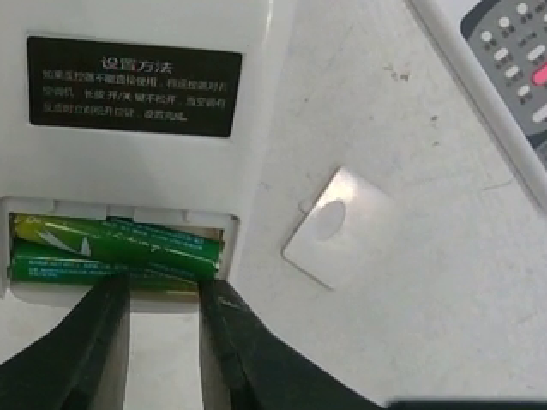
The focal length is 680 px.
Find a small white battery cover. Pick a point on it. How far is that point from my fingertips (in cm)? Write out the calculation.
Where the fingertips would meet: at (161, 292), depth ≈ 14.9 cm
Small white battery cover: at (347, 230), depth ≈ 30.0 cm
Ahead = object depth - fingertip depth = 30.0 - 14.9 = 15.1 cm
Right of the fingertips ≈ 7.9 cm
Down from the fingertips ≈ -0.8 cm
Straight-line distance = sqrt(ahead^2 + right^2 + down^2) = sqrt(15.1^2 + 7.9^2 + (-0.8)^2) = 17.1 cm
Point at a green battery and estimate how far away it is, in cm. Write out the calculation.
Location: (165, 251)
Opposite edges: (12, 220), (219, 262)
Size in the image = sqrt((219 - 12)^2 + (262 - 220)^2) = 211 px
Real size ≈ 4.6 cm
Distance = focal length * real size / size in the image = 680 * 4.6 / 211 = 14.8 cm
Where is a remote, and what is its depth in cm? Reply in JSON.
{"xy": [489, 2], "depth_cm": 27.9}
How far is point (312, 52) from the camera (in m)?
0.29
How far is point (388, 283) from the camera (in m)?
0.31
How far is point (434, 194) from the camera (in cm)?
30.6
